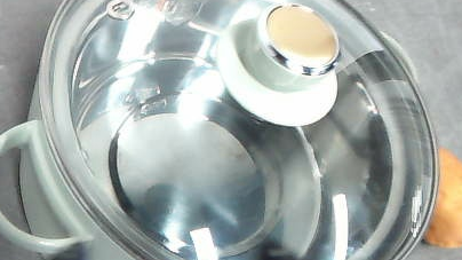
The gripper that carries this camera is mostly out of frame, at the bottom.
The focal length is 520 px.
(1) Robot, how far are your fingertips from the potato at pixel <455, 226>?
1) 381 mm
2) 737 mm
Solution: 1
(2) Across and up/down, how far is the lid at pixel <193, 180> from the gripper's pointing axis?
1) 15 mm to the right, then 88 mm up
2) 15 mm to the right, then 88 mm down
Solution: 2
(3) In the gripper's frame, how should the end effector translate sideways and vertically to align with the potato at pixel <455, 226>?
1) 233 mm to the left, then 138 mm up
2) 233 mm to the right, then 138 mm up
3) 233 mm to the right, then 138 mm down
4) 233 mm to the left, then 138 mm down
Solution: 3
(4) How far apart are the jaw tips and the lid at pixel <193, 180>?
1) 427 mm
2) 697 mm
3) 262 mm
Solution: 3
